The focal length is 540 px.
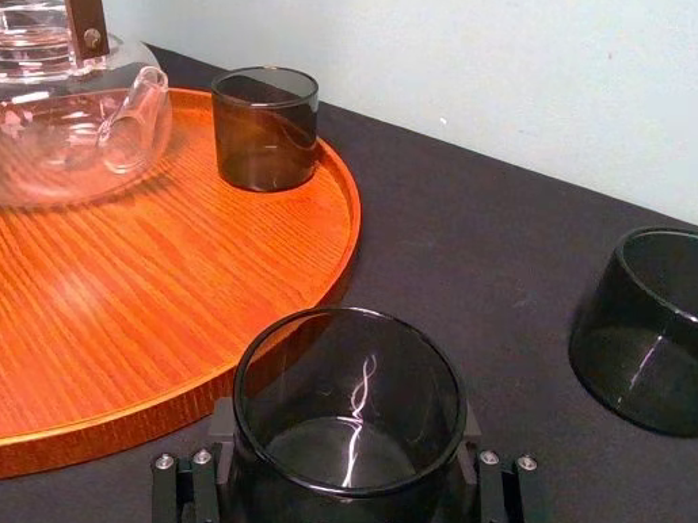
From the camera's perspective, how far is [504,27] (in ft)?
1.274

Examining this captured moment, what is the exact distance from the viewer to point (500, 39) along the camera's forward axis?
0.393 metres

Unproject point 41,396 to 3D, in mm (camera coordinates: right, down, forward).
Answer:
(-121, 53, 204)

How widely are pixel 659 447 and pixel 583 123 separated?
0.248 metres

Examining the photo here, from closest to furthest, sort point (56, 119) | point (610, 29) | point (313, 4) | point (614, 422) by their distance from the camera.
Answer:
point (614, 422) < point (56, 119) < point (610, 29) < point (313, 4)

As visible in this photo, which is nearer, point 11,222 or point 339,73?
point 11,222

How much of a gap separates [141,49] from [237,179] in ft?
0.329

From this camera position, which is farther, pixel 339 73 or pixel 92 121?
pixel 339 73

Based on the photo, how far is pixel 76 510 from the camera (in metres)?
0.173

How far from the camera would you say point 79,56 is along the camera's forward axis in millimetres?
269

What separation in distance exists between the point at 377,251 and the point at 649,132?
0.213 meters

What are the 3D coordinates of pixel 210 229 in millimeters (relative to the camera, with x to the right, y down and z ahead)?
(-81, -19, 308)

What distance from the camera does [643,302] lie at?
0.208m

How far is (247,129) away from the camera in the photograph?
12.63 inches

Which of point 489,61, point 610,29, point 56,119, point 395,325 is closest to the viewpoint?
point 395,325

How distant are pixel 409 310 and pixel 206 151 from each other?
0.205 meters

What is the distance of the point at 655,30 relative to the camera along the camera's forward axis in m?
0.340

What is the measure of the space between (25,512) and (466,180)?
1.063ft

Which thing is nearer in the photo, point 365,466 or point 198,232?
point 365,466

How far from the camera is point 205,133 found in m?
0.410

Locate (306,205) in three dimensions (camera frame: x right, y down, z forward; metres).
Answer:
(-0.027, -0.036, 0.338)

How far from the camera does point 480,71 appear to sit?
41.3cm

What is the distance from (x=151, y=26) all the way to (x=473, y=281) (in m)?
0.505
